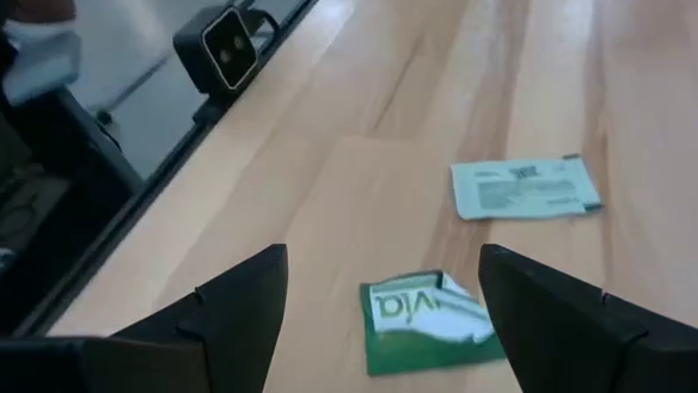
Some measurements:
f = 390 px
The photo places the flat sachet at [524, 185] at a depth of 186 mm.
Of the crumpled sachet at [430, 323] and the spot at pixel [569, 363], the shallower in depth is the spot at pixel [569, 363].
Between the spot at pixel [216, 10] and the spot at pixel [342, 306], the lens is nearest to the spot at pixel [342, 306].
